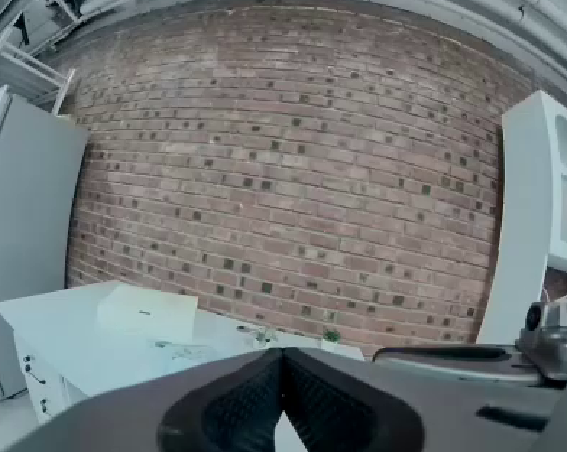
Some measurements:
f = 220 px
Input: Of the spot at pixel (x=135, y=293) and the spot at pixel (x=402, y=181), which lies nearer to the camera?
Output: the spot at pixel (x=135, y=293)
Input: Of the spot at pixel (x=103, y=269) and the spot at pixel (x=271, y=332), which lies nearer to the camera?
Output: the spot at pixel (x=271, y=332)
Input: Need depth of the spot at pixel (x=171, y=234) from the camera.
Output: about 92.5cm
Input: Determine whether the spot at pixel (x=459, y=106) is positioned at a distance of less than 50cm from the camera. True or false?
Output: false
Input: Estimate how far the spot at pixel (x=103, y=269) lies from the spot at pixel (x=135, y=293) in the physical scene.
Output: about 47.9cm
